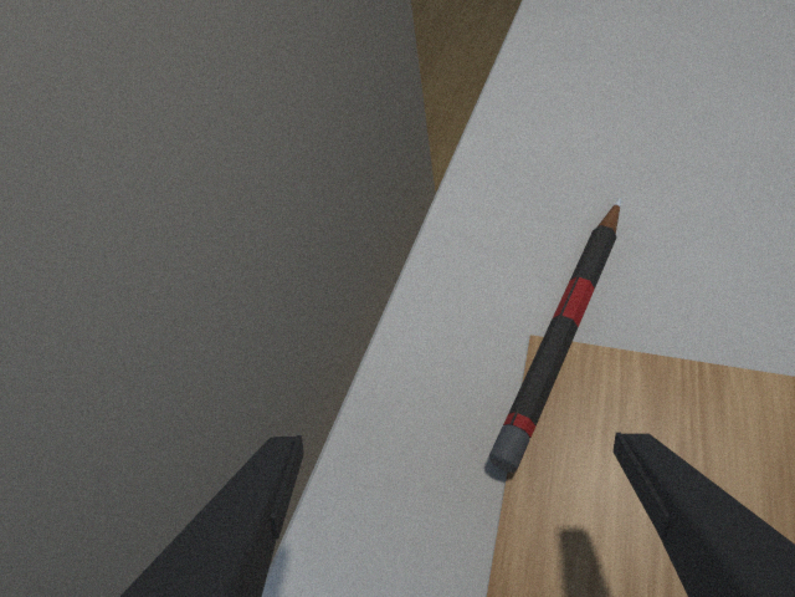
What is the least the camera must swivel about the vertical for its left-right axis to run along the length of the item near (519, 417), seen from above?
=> 61°.
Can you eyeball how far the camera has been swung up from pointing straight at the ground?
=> 36°.
